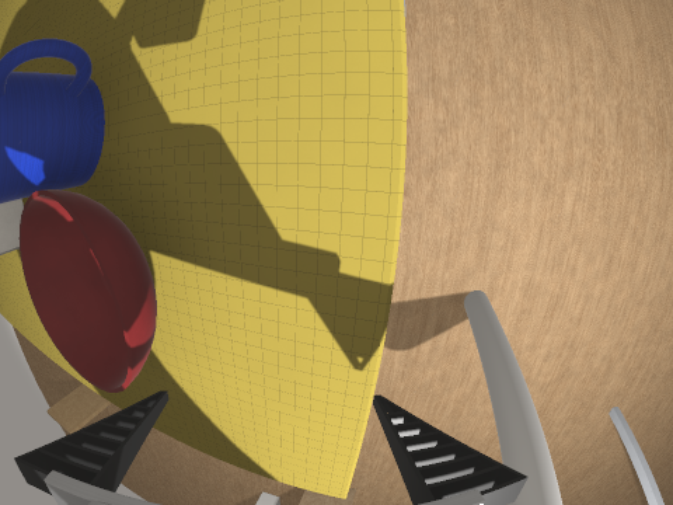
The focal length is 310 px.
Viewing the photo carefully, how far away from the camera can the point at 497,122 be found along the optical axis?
2.741 feet

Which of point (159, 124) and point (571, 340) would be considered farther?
point (571, 340)

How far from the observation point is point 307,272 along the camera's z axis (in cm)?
14.2

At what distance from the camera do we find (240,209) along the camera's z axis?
140mm

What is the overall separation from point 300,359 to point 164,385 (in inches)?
5.12

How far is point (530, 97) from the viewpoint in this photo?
780 millimetres

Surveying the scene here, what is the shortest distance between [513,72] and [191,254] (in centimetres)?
107.6

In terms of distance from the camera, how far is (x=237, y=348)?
0.166 meters

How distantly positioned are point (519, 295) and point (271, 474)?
1051mm

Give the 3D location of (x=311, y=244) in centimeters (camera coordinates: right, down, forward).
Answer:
(-1.1, -0.3, 13.7)

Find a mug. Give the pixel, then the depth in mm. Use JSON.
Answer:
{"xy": [25, 128], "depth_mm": 90}

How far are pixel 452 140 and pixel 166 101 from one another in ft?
3.038

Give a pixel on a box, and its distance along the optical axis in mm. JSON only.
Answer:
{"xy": [0, 227], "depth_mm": 166}

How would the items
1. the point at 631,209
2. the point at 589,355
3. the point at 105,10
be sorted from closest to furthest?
the point at 105,10
the point at 631,209
the point at 589,355

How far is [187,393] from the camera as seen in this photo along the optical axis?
19.4cm

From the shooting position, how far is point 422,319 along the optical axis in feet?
3.552

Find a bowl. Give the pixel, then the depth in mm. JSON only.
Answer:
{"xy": [83, 288], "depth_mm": 174}

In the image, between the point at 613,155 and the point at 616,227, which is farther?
the point at 616,227

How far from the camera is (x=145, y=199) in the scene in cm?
15.2

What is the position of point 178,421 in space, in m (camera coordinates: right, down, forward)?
(-0.131, 0.147, 0.212)
